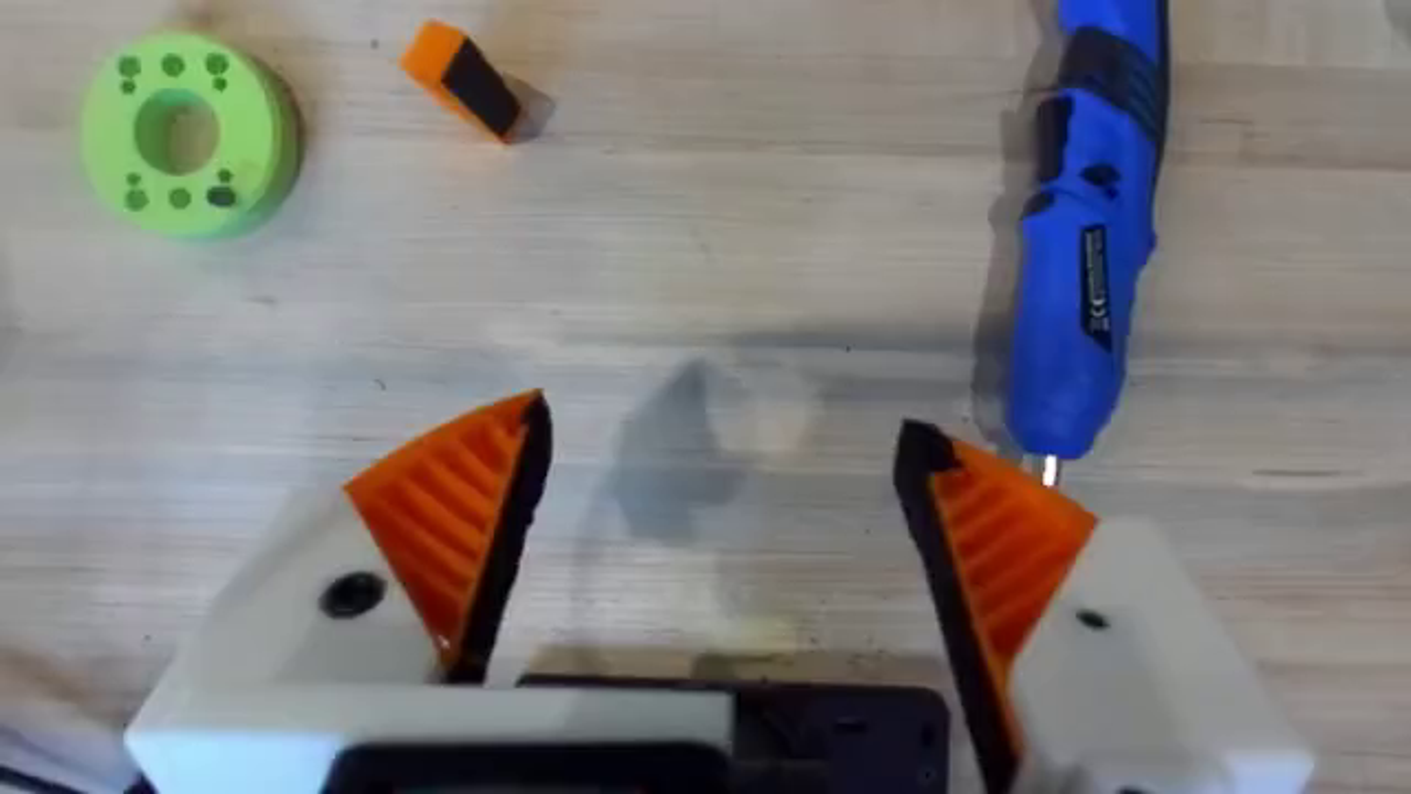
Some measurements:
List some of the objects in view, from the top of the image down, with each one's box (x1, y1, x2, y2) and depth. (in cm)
blue electric screwdriver: [1005, 0, 1171, 485]; 32.5 cm
orange and black block: [401, 20, 523, 143]; 27.9 cm
green round plastic part: [82, 33, 300, 238]; 34.8 cm

